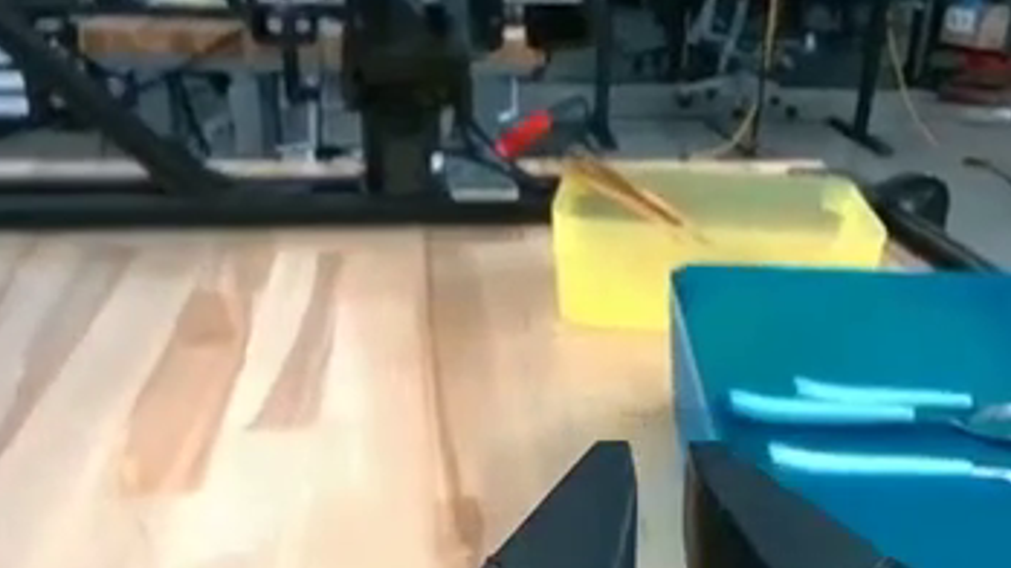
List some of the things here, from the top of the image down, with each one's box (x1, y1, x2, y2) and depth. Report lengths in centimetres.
1. wooden chopsticks: [568, 154, 695, 235], 59.7 cm
2. yellow plastic bin: [553, 165, 886, 330], 52.7 cm

